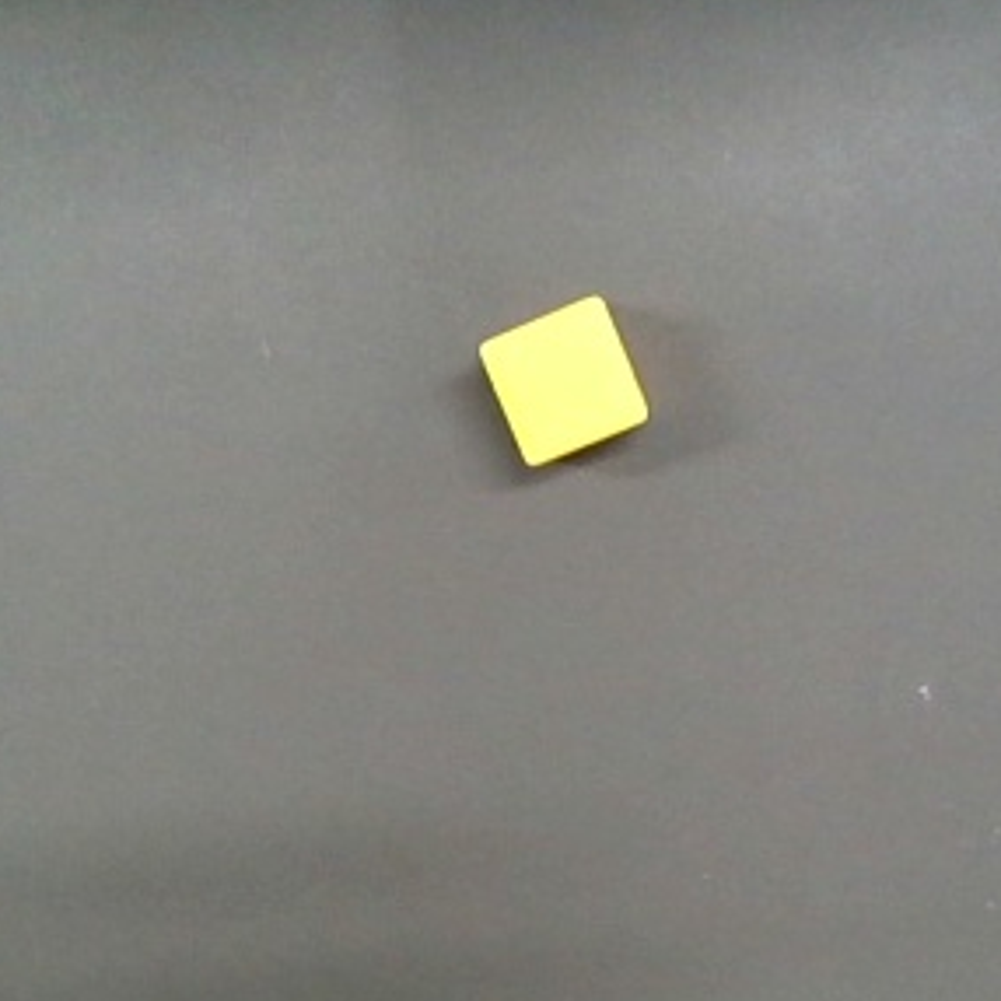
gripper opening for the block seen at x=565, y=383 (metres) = 0.049
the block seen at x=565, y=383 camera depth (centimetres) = 50.5
